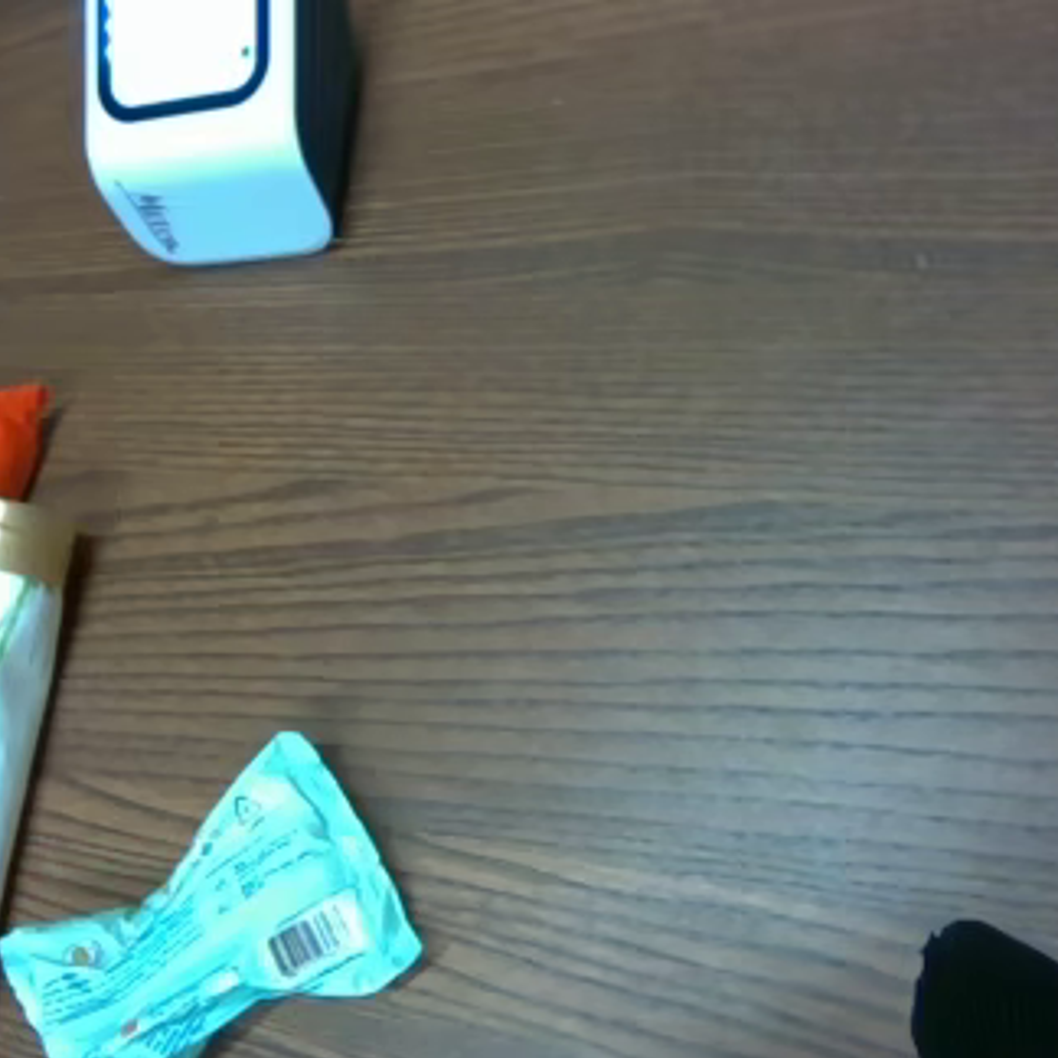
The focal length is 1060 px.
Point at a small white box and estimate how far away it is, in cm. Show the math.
Pixel: (220, 76)
Edge pixels: (86, 132), (351, 132)
Apparent span = 351 - 86 = 265 px
Real span: about 10.2 cm
Depth = focal length * real span / apparent span = 1060 * 10.2 / 265 = 40.8 cm
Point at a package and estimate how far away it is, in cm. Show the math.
Pixel: (272, 919)
Edge pixels: (50, 1055), (368, 836)
Apparent span = sqrt((368 - 50)^2 + (1055 - 836)^2) = 386 px
Real span: about 11.5 cm
Depth = focal length * real span / apparent span = 1060 * 11.5 / 386 = 31.6 cm
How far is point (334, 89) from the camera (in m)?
0.416
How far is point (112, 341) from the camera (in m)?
0.450
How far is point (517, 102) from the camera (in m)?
0.418
